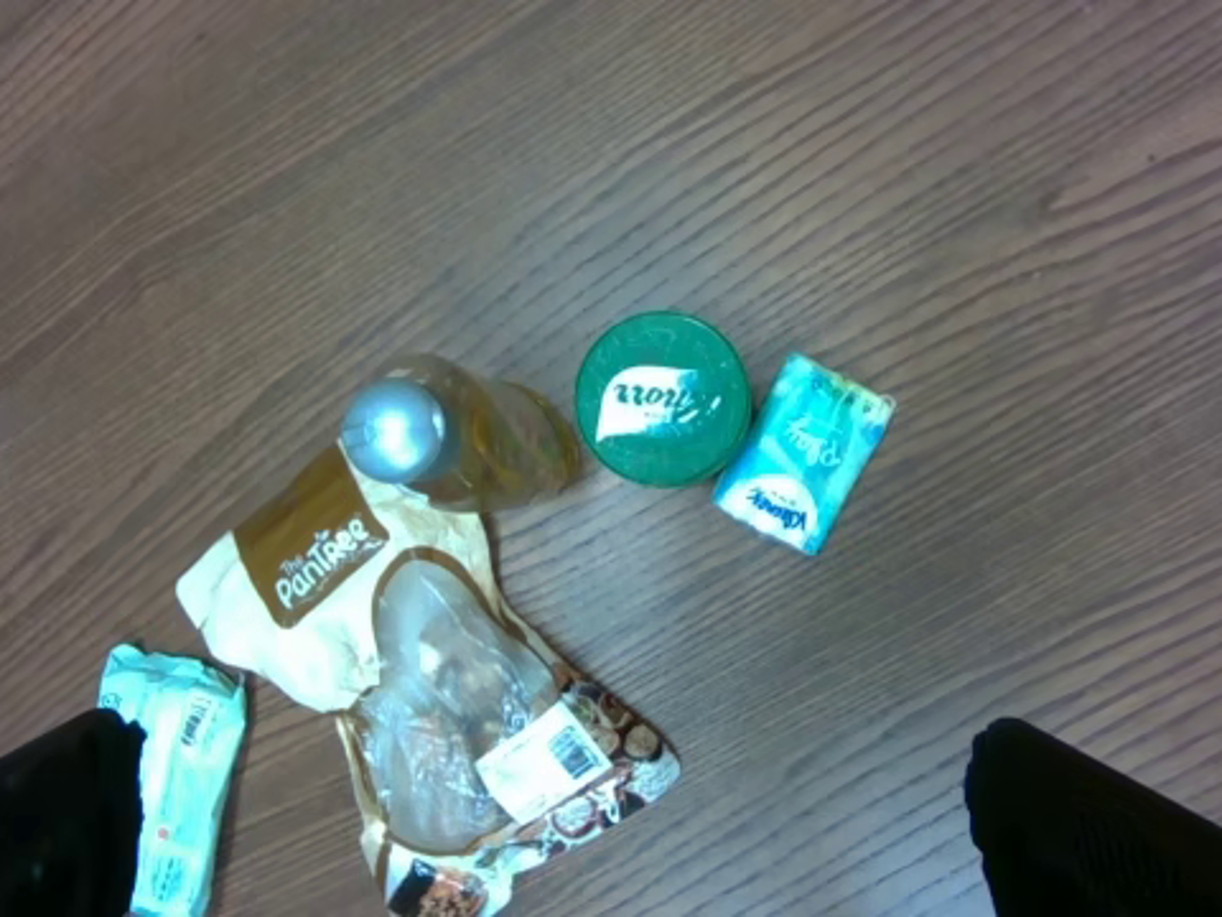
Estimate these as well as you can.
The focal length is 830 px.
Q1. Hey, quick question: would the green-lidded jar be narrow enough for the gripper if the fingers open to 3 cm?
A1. nope

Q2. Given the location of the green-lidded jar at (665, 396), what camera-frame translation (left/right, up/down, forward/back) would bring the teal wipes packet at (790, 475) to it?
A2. 5.9 cm to the left, 3.0 cm up, 5.3 cm back

